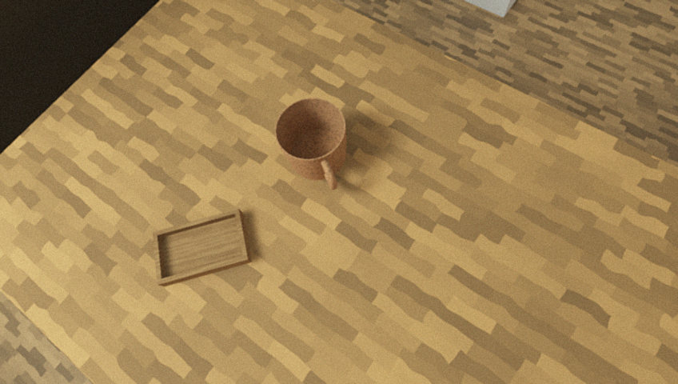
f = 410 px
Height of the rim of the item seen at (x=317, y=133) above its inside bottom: 7 cm
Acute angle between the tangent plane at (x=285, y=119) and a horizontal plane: 88°
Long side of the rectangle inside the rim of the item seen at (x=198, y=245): 11 cm
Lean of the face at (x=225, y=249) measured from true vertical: 90°
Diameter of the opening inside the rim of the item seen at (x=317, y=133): 9 cm
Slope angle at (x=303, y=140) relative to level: 1°
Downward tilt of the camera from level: 68°
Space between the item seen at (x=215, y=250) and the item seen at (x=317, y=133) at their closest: 9 cm
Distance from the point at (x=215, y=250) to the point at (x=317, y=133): 22 cm
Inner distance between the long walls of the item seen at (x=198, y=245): 6 cm
